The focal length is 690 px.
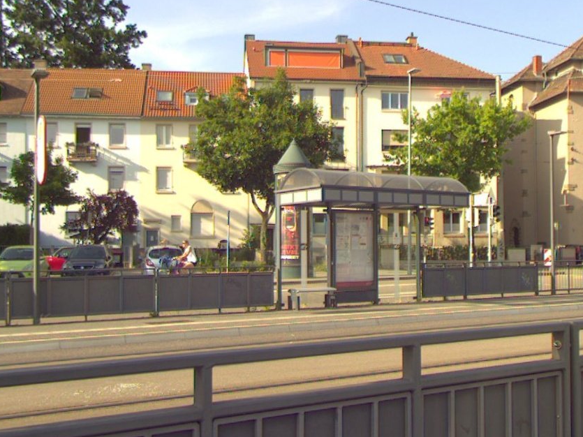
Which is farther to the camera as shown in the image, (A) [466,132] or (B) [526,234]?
(B) [526,234]

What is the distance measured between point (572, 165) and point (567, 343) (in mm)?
45224

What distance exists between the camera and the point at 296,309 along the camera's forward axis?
13459 mm

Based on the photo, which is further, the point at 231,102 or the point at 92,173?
the point at 92,173

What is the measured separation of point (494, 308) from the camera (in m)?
15.0

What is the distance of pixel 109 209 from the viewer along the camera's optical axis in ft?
135

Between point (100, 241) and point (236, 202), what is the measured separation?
9.82 m

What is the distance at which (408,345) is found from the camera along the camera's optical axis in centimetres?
1004

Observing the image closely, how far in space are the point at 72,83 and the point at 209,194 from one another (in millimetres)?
12718

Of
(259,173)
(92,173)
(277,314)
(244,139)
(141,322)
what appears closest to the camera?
(141,322)

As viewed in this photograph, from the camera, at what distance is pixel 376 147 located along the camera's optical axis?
50.0 meters

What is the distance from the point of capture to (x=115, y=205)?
41.2m

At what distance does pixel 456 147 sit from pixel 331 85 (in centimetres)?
1316

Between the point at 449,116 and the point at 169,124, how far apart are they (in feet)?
64.6

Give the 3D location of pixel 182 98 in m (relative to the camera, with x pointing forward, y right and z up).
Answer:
(49.26, -7.80, 8.25)

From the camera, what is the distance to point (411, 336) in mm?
11115

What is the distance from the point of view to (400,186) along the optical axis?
15155mm

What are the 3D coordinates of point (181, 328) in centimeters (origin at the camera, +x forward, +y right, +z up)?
(1118, -180, -173)

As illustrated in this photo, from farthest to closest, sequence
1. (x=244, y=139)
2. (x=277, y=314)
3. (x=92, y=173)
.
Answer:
(x=92, y=173)
(x=244, y=139)
(x=277, y=314)

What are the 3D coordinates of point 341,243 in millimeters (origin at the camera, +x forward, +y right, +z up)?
(16468, 1192, -597)

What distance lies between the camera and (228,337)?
11.0m

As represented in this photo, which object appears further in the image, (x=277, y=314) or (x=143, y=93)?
(x=143, y=93)

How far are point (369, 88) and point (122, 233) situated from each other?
2030 centimetres
